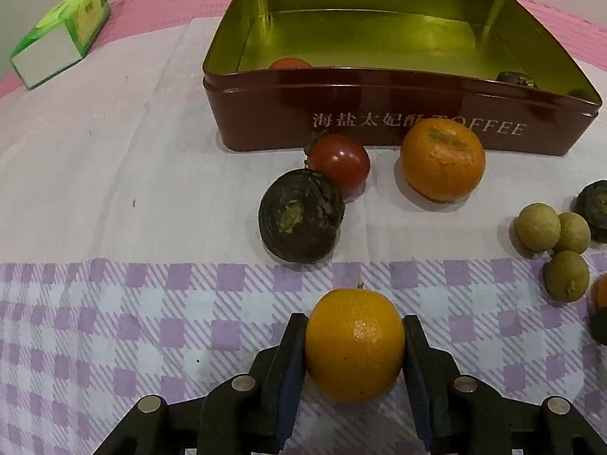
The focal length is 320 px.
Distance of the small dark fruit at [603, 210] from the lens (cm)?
14.2 centimetres
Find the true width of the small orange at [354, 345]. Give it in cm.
3.3 centimetres
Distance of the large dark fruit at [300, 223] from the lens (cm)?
12.2 centimetres
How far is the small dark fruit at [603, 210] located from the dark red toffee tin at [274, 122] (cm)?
18.9 centimetres
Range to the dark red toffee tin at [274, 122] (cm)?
14.6 centimetres
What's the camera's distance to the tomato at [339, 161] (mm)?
136 millimetres
